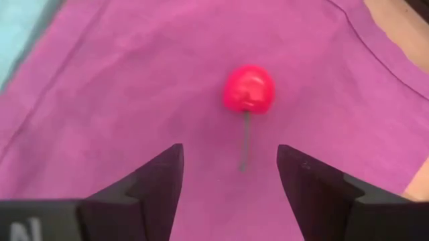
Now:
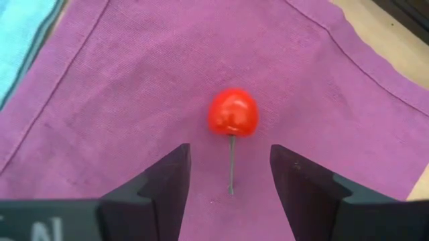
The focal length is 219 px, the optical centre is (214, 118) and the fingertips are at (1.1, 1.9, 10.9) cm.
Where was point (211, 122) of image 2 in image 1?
[227, 96]
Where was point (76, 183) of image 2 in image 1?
[87, 155]
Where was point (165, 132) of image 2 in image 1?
[179, 105]
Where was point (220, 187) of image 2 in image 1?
[230, 162]
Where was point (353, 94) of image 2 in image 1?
[364, 78]
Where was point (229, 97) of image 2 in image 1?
[246, 73]
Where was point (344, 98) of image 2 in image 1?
[355, 82]
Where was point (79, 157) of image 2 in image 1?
[91, 128]
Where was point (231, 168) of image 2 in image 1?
[243, 144]
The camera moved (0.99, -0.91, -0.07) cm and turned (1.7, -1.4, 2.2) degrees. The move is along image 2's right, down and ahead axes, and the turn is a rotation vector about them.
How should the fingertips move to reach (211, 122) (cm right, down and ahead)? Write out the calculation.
Match in image 1: (227, 96)
Lens distortion: small
Corrected for the turn = (227, 96) rotated by (-1.7, 1.4, -2.2) degrees = (232, 102)
Parallax in x = 232 - 211 = 21 px
Pixels from centre = 232 - 214 = 18 px
Depth = (focal length * move right - pixels from centre * move ahead) / parallax = (219 * 0.99 - 18 * (-0.07)) / 21 = (216.81 - (-1.26)) / 21 = 218.07 / 21 = 10.4 cm
Right of the camera = (x - centre x) * depth / focal length = (211 - 214) * 10.4 / 219 = -0.1 cm
Down from the camera = (y - centre y) * depth / focal length = (122 - 118) * 10.4 / 219 = 0.2 cm
Offset = (right, down, depth) - fingertips = (-0.1, 0.2, 10.4) - (1.1, 1.9, 10.9) = (-1.2, -1.7, -0.5) cm
Between the fingers? maybe
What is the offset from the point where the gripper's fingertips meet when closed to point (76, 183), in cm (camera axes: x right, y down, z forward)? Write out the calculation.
Match in image 1: (87, 155)
Lens distortion: small
Corrected for the turn = (87, 155) rotated by (-1.7, 1.4, -2.2) degrees = (95, 166)
Parallax in x = 95 - 76 = 19 px
Pixels from centre = 95 - 214 = -119 px
Depth = (focal length * move right - pixels from centre * move ahead) / parallax = (219 * 0.99 - (-119) * (-0.07)) / 19 = (216.81 - 8.33) / 19 = 208.48 / 19 = 11.0 cm
Right of the camera = (x - centre x) * depth / focal length = (76 - 214) * 11.0 / 219 = -6.9 cm
Down from the camera = (y - centre y) * depth / focal length = (183 - 118) * 11.0 / 219 = 3.3 cm
Offset = (right, down, depth) - fingertips = (-6.9, 3.3, 11.0) - (1.1, 1.9, 10.9) = (-8.0, 1.4, 0.1) cm
Between the fingers? no
